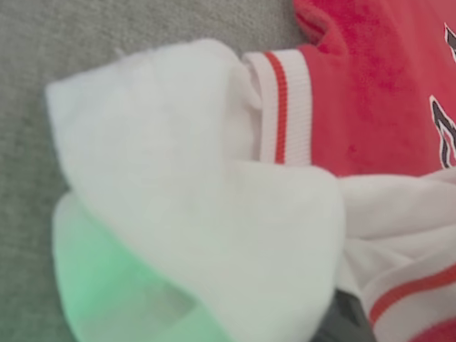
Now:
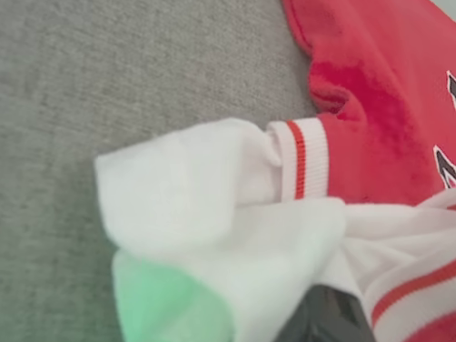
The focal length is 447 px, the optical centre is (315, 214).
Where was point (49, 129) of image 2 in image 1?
out of view
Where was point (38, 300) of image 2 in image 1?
out of view
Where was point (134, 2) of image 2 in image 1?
out of view
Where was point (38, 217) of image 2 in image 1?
out of view
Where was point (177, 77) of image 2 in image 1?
out of view
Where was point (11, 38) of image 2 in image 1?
out of view
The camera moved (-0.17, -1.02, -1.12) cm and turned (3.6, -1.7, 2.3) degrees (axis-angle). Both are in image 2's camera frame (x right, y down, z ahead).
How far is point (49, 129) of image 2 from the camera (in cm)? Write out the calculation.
Match in image 1: out of view, so can't triangulate
Depth ~ 9.3 cm
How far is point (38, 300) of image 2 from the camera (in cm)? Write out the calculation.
Match in image 1: out of view, so can't triangulate
Depth ~ 8.0 cm
